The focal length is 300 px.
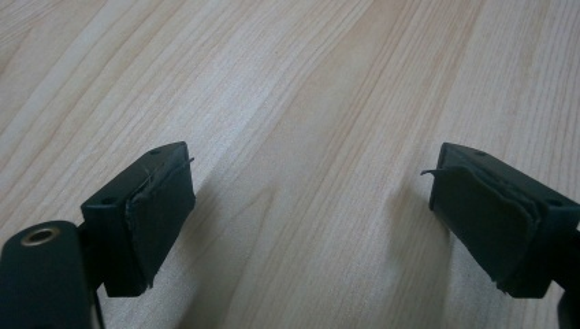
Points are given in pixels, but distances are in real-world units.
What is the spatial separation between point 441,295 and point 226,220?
7.2cm

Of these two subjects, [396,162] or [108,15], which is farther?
[108,15]

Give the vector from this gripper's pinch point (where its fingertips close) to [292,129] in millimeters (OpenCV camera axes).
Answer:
(-9, -15, 3)

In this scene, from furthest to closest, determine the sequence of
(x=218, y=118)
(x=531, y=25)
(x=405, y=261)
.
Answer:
(x=531, y=25), (x=218, y=118), (x=405, y=261)

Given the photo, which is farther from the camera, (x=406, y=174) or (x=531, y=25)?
(x=531, y=25)

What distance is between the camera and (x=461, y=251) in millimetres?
97

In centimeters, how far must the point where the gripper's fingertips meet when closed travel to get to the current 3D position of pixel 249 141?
2.7

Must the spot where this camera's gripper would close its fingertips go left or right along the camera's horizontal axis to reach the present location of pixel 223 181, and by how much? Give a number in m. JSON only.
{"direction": "left", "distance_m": 0.033}

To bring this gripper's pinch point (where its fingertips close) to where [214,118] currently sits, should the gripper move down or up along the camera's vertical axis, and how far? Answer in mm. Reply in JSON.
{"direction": "up", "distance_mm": 20}

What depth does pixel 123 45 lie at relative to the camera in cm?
13.1

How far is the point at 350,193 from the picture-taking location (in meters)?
0.10

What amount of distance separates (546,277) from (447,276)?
3.3 centimetres

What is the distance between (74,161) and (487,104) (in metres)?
0.16

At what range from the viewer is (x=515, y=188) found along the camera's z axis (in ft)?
0.21

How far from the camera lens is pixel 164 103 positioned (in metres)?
0.12

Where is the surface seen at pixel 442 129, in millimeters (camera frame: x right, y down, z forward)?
(59, -14, 115)

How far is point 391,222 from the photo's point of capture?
0.329ft

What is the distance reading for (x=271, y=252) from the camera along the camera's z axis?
0.314 feet

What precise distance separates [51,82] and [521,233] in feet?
0.55

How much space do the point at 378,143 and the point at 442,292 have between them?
54mm

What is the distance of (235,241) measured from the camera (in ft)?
0.32

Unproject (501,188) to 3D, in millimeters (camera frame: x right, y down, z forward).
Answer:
(48, 5, 67)

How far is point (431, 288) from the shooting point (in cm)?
9.2

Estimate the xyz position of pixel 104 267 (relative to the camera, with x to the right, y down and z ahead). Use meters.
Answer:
(-0.040, 0.022, 0.063)

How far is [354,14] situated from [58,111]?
0.441 ft

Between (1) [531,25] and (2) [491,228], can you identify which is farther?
(1) [531,25]

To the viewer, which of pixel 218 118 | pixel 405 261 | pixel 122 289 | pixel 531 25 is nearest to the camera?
pixel 122 289
